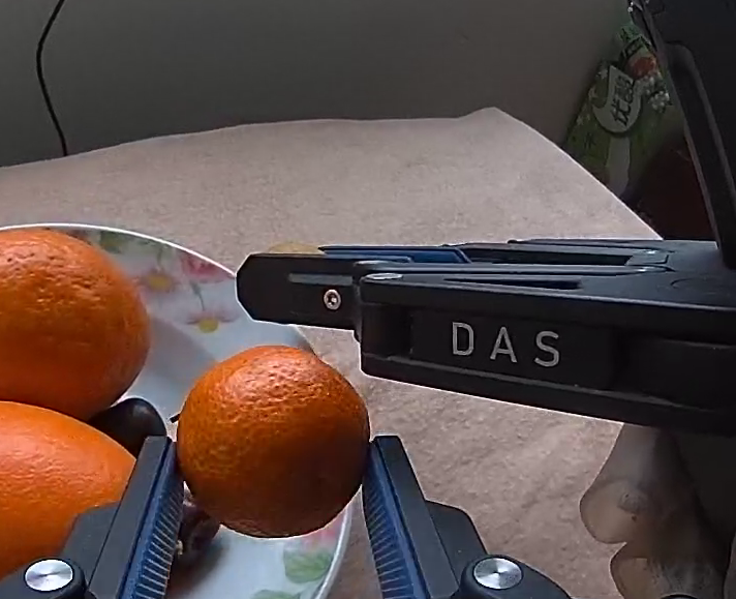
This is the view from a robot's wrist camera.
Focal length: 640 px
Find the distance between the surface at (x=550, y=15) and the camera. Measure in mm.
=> I'd estimate 657 millimeters.
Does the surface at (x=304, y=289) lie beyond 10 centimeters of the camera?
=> yes
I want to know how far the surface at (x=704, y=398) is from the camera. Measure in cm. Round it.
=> It's 8 centimeters away.
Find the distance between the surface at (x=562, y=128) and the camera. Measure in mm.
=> That's 832 millimeters.
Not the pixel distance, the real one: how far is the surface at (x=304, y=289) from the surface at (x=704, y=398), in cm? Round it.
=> ~10 centimeters
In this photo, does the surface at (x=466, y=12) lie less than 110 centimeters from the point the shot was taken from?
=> yes
